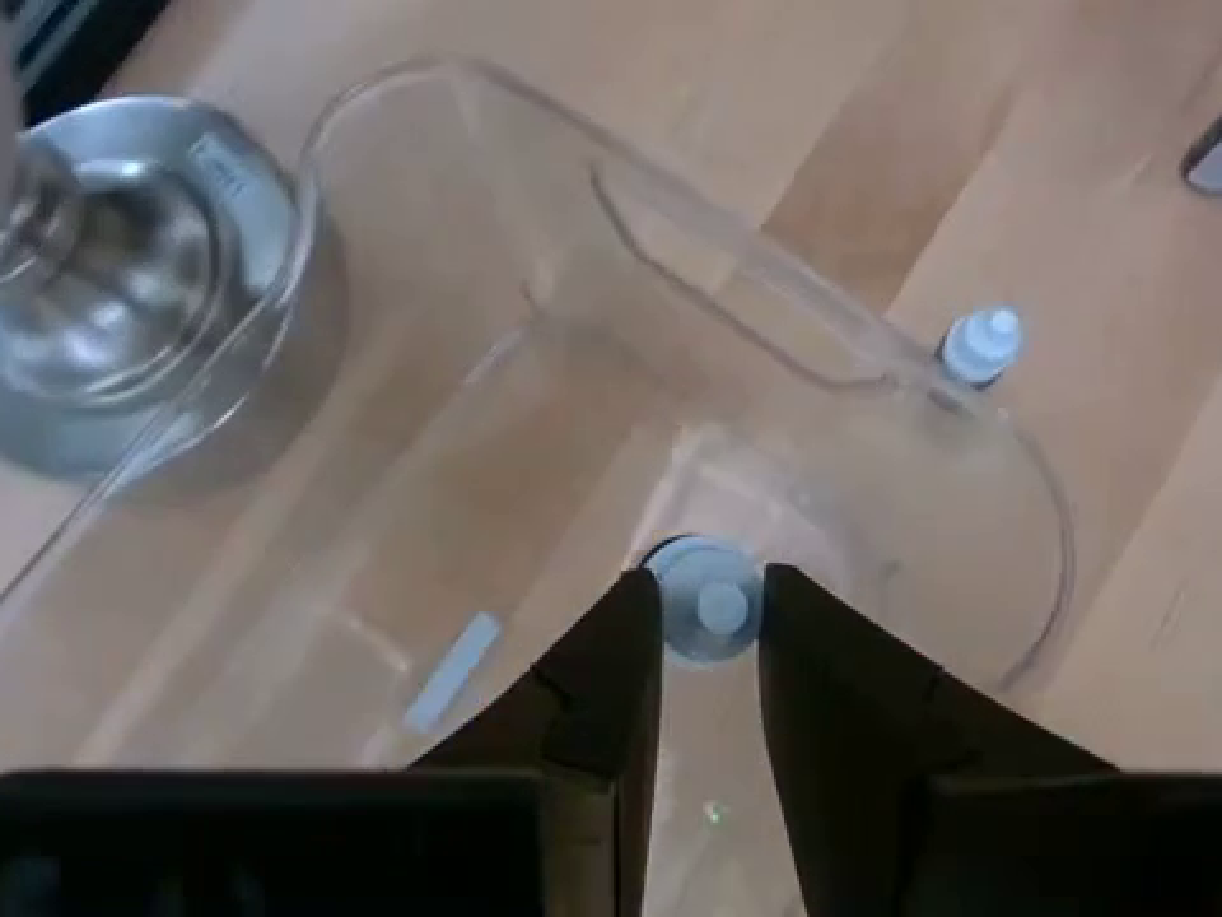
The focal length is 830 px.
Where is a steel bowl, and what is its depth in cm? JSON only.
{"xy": [108, 268], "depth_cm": 23.4}
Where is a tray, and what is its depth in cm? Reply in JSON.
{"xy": [838, 332], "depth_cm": 26.4}
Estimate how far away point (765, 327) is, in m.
0.266
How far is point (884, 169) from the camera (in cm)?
27.5
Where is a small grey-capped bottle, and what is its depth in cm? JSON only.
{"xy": [703, 604], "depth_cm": 10.2}
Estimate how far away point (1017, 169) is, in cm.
27.0
